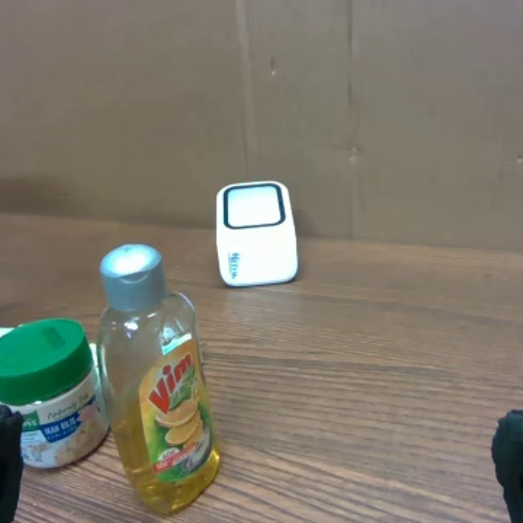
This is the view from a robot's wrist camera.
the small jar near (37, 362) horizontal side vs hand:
left
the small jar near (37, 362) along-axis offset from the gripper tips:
17.3 cm
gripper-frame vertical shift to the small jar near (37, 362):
11.4 cm down
